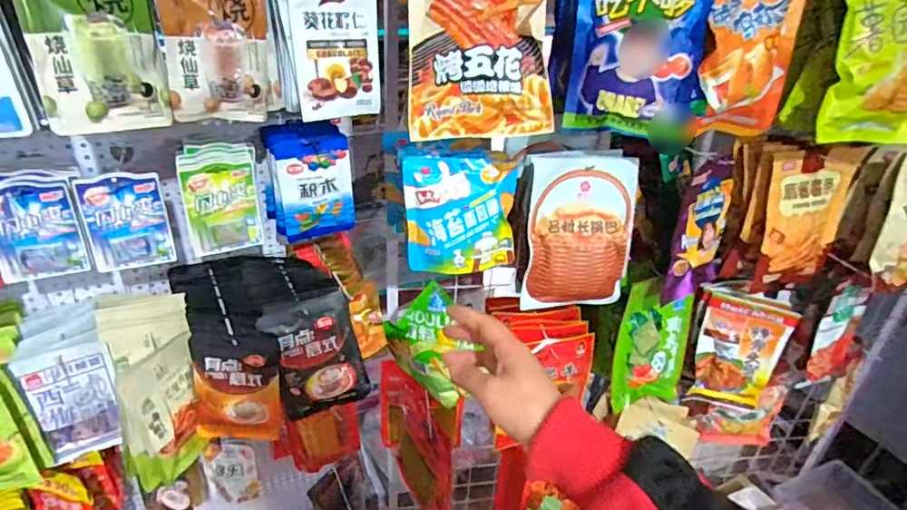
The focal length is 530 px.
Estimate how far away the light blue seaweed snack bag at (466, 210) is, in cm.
73.5
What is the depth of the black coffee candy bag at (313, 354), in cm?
73.7
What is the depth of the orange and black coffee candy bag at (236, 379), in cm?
73.2
